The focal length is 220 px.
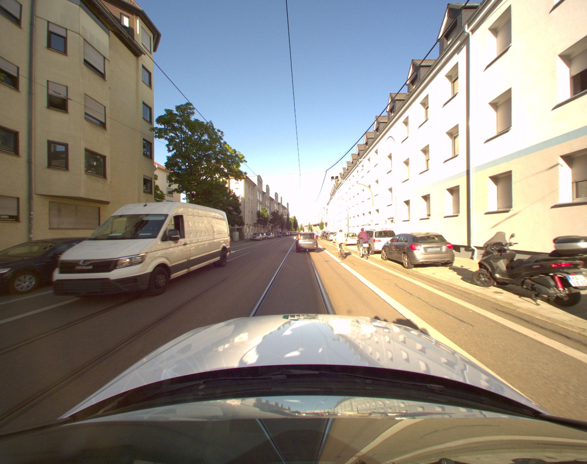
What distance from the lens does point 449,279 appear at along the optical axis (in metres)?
6.74

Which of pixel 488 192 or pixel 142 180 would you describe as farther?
pixel 142 180

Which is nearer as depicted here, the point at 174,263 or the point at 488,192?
the point at 174,263

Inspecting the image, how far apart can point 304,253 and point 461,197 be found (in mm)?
9388

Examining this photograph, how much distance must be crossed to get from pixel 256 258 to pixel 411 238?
8.18m

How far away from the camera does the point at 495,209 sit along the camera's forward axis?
30.8 feet

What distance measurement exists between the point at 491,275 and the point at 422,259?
2.73m

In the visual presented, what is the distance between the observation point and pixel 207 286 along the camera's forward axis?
6394 millimetres

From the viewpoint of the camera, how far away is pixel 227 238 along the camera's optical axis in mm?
10475

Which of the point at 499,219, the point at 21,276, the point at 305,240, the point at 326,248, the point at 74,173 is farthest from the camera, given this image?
the point at 326,248

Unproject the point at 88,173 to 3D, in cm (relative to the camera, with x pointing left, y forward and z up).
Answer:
(1068, 1124, 288)

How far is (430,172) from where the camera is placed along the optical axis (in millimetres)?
13497

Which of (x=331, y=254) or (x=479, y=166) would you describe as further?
(x=331, y=254)

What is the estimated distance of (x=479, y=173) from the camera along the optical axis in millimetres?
9881

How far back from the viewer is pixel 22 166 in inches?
365

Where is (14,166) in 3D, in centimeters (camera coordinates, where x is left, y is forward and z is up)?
(1165, 903, 260)

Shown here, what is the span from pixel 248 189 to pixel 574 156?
4764 centimetres

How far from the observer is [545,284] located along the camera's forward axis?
432 centimetres

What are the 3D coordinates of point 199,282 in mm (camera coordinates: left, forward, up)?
(3027, 6784, -1592)

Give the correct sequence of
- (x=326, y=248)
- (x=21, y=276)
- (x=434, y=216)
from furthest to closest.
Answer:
(x=326, y=248) > (x=434, y=216) > (x=21, y=276)

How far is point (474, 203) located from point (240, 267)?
1106 centimetres

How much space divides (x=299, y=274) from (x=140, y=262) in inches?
183

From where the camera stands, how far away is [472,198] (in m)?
10.2
